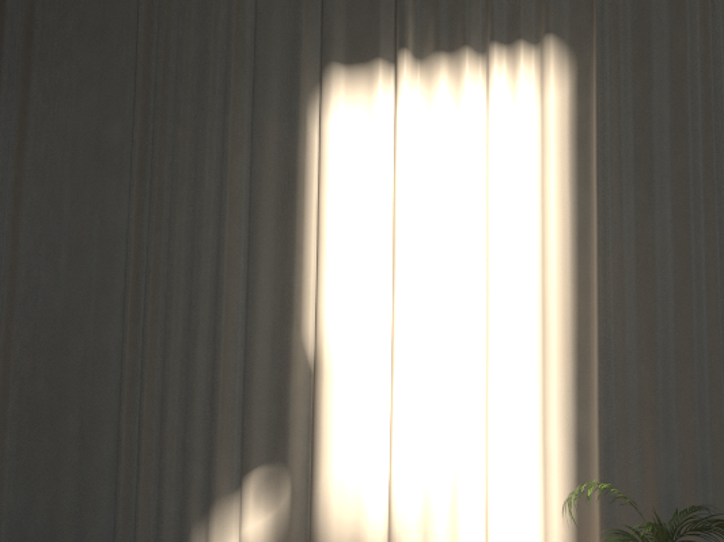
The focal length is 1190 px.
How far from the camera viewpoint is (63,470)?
8.90 m

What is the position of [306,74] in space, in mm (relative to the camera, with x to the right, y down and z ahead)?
(-400, -1406, 8793)

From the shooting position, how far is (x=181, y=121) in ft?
29.9

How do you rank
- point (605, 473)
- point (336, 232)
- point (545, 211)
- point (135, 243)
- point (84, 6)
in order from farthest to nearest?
point (84, 6) > point (135, 243) > point (336, 232) > point (545, 211) > point (605, 473)

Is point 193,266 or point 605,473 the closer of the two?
point 605,473

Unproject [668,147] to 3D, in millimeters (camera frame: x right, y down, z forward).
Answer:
(1957, -780, 7694)

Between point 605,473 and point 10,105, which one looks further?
point 10,105

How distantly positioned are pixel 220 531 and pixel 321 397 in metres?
1.21

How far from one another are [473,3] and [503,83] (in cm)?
64

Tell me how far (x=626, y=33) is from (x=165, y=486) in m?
4.46

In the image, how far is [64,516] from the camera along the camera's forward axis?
8829 mm

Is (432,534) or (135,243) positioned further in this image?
(135,243)

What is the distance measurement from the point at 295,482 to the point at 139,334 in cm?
173

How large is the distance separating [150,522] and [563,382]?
319 centimetres

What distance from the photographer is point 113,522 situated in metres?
8.71

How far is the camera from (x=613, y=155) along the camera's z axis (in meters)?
7.83

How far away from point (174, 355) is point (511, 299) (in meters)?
2.55

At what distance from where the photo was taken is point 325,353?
824 cm

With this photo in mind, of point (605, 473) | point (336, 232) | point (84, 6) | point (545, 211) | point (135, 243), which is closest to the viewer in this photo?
point (605, 473)

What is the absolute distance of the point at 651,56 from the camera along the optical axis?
7837 mm

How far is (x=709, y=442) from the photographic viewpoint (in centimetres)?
719

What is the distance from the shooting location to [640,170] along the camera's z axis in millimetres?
7728

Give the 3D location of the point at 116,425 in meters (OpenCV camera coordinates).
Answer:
(-1.84, 1.16, 8.87)
